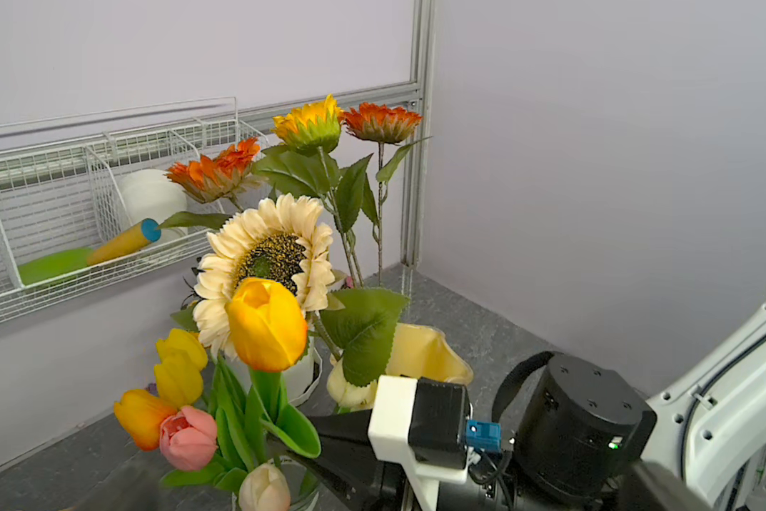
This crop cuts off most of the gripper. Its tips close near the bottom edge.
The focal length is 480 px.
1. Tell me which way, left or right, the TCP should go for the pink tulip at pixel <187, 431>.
left
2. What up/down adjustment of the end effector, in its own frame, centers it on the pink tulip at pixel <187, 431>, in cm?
down: 18.5
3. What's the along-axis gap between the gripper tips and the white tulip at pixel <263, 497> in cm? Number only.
14.5
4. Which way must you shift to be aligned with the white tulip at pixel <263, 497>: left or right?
left
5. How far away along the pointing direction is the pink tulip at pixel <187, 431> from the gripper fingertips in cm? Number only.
17.0
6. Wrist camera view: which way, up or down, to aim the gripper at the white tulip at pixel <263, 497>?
down
